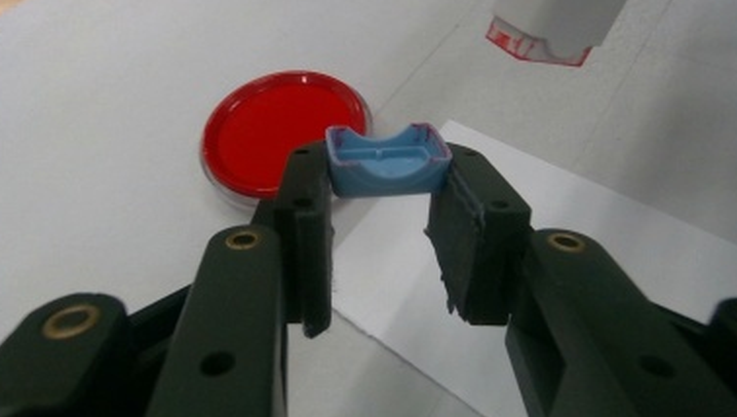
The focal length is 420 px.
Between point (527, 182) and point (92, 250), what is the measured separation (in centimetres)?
19.0

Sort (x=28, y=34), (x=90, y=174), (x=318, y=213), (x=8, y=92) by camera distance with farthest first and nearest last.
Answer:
1. (x=28, y=34)
2. (x=8, y=92)
3. (x=90, y=174)
4. (x=318, y=213)

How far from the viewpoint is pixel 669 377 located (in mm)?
52

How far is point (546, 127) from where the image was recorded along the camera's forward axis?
0.20m

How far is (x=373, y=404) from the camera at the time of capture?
0.14 metres

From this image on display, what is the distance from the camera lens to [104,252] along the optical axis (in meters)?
0.18

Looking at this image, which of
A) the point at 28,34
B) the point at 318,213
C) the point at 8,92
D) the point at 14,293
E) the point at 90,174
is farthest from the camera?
the point at 28,34

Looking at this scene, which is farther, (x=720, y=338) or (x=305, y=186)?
(x=305, y=186)

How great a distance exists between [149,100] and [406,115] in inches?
5.63

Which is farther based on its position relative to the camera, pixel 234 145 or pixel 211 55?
pixel 211 55

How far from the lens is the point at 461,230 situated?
0.300 feet

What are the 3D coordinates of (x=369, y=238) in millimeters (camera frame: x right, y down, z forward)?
(0, 12, 172)

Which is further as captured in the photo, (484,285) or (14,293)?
(14,293)

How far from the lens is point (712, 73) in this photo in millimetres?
210

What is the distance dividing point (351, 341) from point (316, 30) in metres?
0.19

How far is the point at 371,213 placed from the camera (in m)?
0.18

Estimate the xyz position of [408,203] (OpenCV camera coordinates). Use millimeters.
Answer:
(17, -2, 180)

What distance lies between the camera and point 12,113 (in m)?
0.23

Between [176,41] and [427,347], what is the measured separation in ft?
0.77

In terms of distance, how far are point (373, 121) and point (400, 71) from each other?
0.04 m

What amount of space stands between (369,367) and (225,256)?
0.09 metres

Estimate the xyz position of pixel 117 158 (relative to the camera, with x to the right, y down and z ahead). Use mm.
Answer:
(-126, -25, 207)

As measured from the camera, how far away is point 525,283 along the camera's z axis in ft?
0.26
